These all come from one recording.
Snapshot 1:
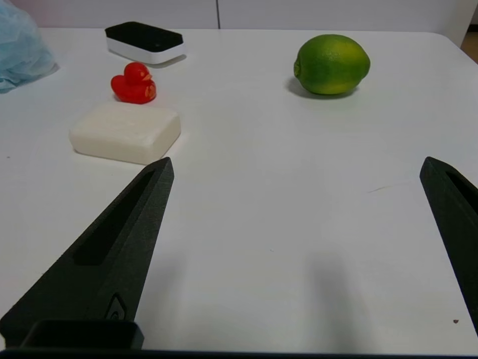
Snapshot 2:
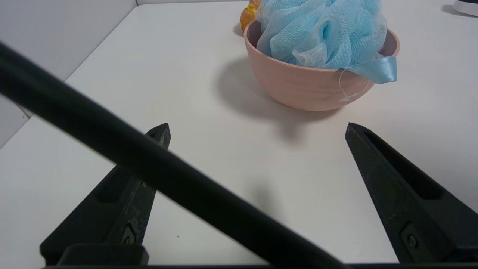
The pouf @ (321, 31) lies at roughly 0.185 meters from the camera.
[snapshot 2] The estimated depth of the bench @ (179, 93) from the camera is 0.305 meters.
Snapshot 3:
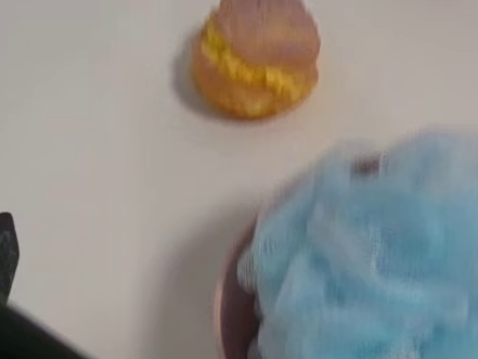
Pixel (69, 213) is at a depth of 0.393 meters.
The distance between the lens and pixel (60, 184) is 0.405 meters.
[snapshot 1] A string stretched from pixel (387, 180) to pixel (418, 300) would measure 0.110 meters.
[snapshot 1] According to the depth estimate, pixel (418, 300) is 0.187 meters from the camera.
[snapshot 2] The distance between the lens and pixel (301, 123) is 0.259 meters.
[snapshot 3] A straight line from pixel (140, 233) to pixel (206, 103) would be 0.096 meters long.
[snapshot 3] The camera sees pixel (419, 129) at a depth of 0.409 meters.
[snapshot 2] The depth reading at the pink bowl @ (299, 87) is 0.209 meters.
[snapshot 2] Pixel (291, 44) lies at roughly 0.193 meters from the camera.
